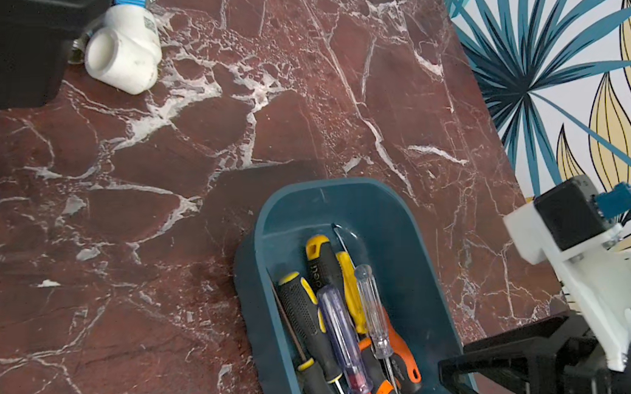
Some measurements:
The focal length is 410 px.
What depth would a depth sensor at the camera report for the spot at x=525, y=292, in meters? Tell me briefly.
About 0.546 metres from the camera.
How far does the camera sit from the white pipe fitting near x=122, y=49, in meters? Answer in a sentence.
The camera is 0.283 metres from the white pipe fitting near x=122, y=49.
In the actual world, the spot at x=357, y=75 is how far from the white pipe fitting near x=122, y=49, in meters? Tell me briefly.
About 0.290 metres.
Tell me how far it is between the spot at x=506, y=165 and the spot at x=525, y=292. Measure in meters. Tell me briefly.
approx 0.201 metres
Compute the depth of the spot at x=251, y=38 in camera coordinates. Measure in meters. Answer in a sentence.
The spot at x=251, y=38 sits about 0.421 metres away.
